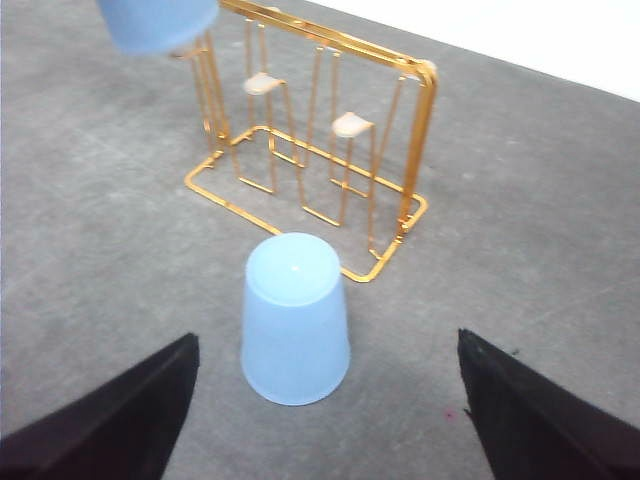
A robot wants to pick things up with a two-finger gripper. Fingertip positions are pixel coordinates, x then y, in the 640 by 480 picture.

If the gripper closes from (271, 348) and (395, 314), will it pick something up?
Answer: No

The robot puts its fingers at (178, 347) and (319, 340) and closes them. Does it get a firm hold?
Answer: No

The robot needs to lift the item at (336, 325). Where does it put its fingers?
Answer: [[226, 311], [358, 302]]

